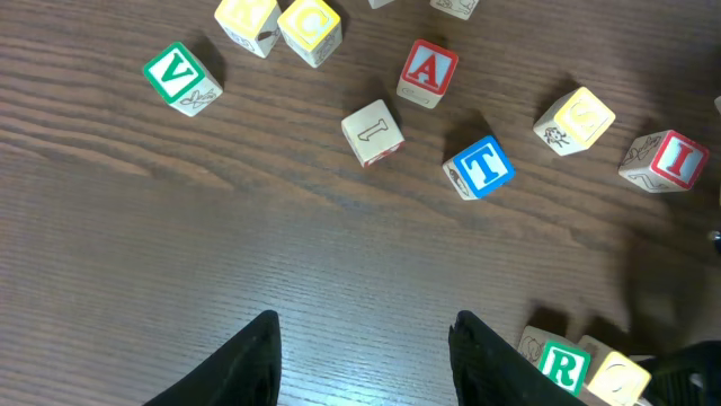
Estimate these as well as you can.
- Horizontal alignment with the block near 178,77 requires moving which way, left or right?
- Left.
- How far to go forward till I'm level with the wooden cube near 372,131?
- Around 15.2 cm.
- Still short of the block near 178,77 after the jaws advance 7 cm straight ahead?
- Yep.
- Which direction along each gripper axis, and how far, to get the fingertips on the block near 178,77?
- 11.5 cm to the left, 4.3 cm up and 16.6 cm forward.
